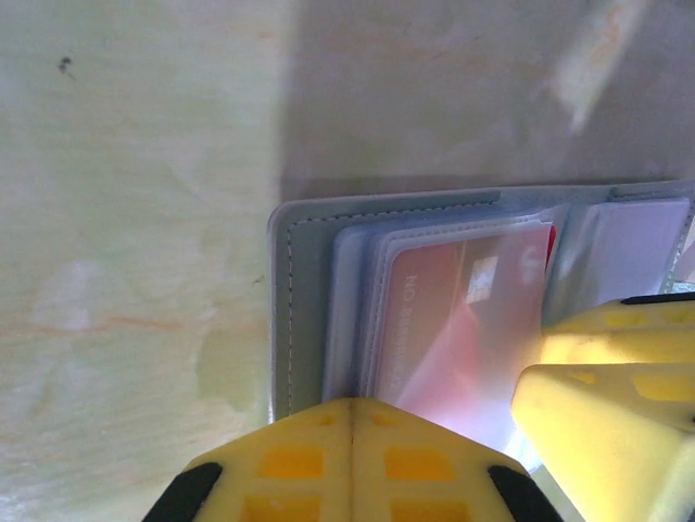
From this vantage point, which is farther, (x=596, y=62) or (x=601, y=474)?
(x=596, y=62)

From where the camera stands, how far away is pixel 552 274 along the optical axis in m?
0.119

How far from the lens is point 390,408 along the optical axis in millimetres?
85

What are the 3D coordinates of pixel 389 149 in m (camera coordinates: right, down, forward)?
(0.008, -0.022, 0.085)

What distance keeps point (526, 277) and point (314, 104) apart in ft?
0.221

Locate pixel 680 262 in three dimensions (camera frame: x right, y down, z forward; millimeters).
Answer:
(134, 1, 170)

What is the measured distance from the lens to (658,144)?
0.135 m

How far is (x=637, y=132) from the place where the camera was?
0.416 ft

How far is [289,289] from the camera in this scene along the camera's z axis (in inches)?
3.21

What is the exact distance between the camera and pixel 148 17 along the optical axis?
58 millimetres

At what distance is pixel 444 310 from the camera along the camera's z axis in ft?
0.306

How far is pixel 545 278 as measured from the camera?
116 mm

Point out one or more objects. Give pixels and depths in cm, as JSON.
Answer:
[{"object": "red credit card", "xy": [445, 315], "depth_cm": 9.4}]

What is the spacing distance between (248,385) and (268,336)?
1.2 cm

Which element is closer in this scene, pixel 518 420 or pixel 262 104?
pixel 262 104

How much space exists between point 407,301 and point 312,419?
2.9cm

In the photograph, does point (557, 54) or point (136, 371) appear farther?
point (557, 54)
